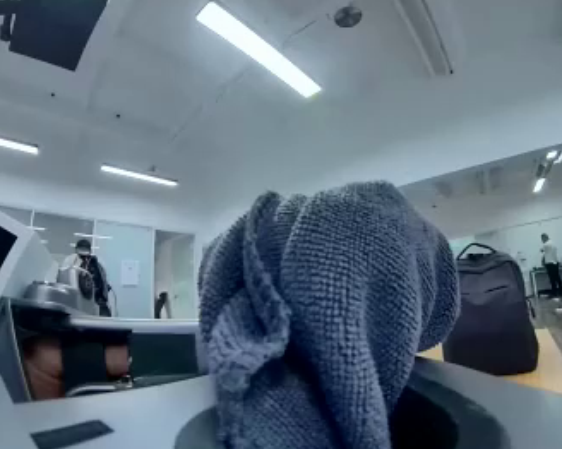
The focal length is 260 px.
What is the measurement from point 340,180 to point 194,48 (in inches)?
98.26

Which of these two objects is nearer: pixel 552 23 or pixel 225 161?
pixel 552 23

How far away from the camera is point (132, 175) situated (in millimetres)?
4018

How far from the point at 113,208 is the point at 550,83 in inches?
270.47

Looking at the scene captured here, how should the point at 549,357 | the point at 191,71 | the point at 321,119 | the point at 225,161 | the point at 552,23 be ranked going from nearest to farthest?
the point at 549,357 → the point at 552,23 → the point at 191,71 → the point at 321,119 → the point at 225,161

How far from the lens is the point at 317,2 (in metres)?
2.081

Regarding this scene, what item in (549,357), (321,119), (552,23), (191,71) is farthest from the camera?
(321,119)

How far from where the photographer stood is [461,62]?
2257mm

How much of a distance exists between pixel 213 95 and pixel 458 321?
12.861ft

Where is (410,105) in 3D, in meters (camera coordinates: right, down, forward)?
(1.565, -1.530, 2.796)

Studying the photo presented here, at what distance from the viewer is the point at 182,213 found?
569.1 centimetres

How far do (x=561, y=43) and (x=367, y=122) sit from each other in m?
2.636

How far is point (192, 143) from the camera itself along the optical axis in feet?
15.625

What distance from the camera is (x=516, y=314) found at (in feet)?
1.840

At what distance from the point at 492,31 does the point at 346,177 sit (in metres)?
2.540

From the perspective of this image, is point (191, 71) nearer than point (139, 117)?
Yes

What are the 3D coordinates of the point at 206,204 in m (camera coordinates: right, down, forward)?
(-1.692, -0.439, 5.973)

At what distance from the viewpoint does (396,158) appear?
2890mm

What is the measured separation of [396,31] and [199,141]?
12.152 feet

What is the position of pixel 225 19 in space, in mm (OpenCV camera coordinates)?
(-455, -1396, 1555)

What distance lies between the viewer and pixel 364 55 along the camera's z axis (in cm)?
263.1

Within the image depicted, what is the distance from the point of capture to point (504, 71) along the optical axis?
1.936 m

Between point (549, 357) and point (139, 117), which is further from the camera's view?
point (139, 117)
